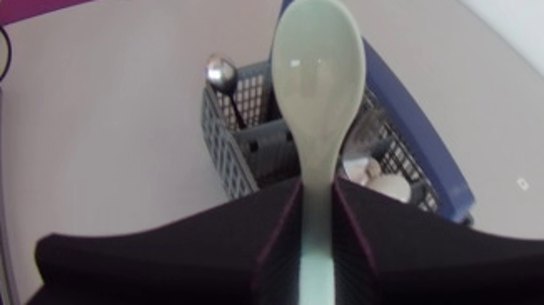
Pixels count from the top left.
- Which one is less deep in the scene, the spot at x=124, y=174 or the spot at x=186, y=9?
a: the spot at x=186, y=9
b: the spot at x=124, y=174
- b
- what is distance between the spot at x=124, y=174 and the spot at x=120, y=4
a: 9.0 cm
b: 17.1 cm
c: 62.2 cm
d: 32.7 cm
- d
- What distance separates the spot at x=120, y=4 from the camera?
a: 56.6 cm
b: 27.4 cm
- a
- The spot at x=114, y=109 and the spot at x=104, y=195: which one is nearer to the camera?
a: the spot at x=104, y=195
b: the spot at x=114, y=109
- a
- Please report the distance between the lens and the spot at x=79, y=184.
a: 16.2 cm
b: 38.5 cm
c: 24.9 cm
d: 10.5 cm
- b
